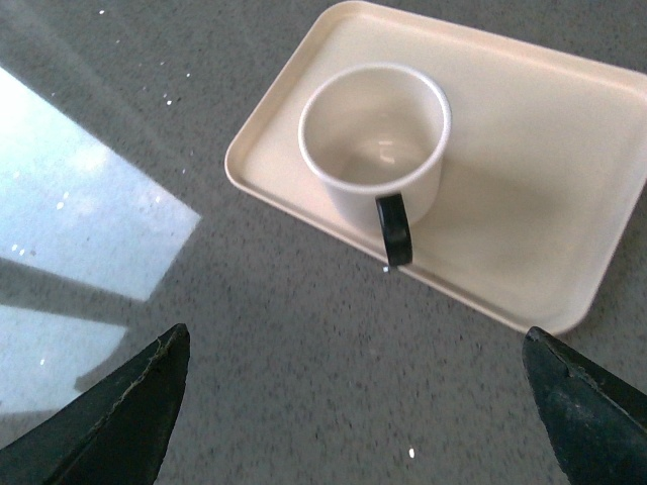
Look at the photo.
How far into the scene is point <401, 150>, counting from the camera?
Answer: 329 millimeters
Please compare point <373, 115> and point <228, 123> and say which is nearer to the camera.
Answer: point <373, 115>
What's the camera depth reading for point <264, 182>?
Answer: 352 millimeters
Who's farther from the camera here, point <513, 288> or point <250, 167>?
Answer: point <250, 167>
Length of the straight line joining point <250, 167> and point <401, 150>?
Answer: 134 millimeters
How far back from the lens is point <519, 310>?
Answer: 278 millimeters
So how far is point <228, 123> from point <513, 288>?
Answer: 288 millimeters
